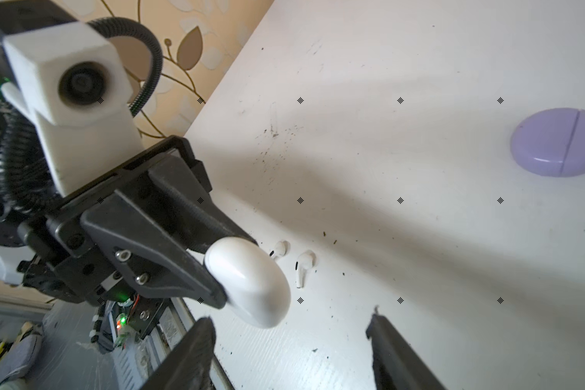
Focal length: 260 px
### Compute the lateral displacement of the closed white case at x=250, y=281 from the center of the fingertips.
1.6 centimetres left.

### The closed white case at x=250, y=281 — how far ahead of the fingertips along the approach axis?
Approximately 2.1 centimetres.

